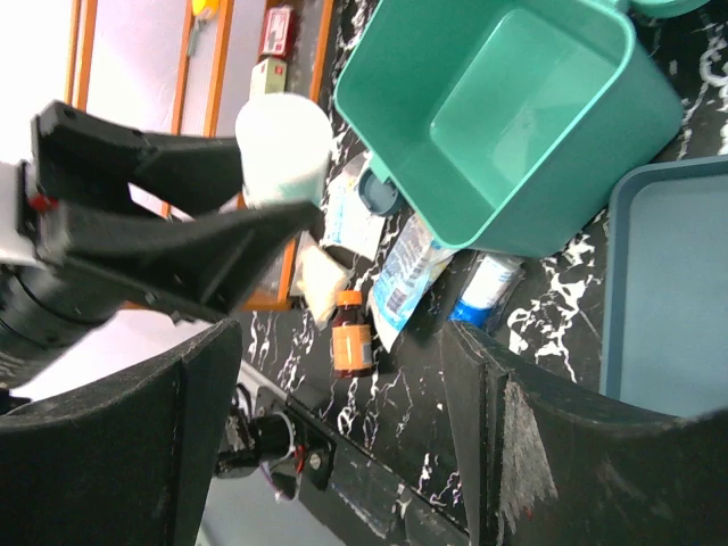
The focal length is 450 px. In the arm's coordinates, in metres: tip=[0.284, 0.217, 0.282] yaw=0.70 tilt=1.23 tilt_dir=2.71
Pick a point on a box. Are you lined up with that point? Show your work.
Box: pixel (502, 126)
Where the gripper would land if lowered straight down: (631, 332)
Gap right in the image: about -0.090 m
Gap up in the image: about 0.188 m
Image right, in the arm's axes = (cos(yaw), sin(yaw)) = (cos(0.70), sin(0.70)) = (0.765, 0.644)
Image up, in the arm's axes = (-sin(yaw), cos(yaw)) = (-0.644, 0.765)
Move = gap right * image right + gap up * image up = -0.090 * (0.765, 0.644) + 0.188 * (-0.644, 0.765) = (-0.190, 0.086) m
New position = tip + move = (0.284, 0.217) + (-0.190, 0.086) = (0.094, 0.303) m
Distance to move = sqrt((-0.190)^2 + 0.086^2) = 0.209 m
Lined up (within 0.02 m)? 0.209 >= 0.02, so no
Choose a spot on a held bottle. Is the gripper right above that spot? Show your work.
Held bottle: pixel (283, 148)
Where the gripper would land if lowered straight down: (631, 332)
Gap right in the image: about -0.055 m
Gap up in the image: about 0.084 m
Image right, in the arm's axes = (cos(yaw), sin(yaw)) = (cos(0.70), sin(0.70)) = (0.765, 0.644)
Image up, in the arm's axes = (-sin(yaw), cos(yaw)) = (-0.644, 0.765)
Move = gap right * image right + gap up * image up = -0.055 * (0.765, 0.644) + 0.084 * (-0.644, 0.765) = (-0.096, 0.029) m
New position = tip + move = (0.284, 0.217) + (-0.096, 0.029) = (0.188, 0.246) m
Distance to move = sqrt((-0.096)^2 + 0.029^2) = 0.100 m
Lined up (within 0.02 m)? 0.100 >= 0.02, so no
